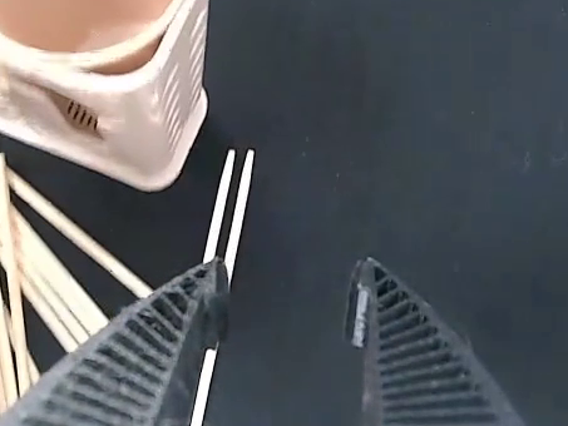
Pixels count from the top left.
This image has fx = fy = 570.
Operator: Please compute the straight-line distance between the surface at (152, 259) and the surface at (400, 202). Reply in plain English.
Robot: Looks like 15.0 cm.
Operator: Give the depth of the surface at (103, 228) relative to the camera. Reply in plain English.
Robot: Its depth is about 32.0 cm.
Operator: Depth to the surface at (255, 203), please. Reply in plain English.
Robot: The camera is 33.3 cm from the surface at (255, 203).
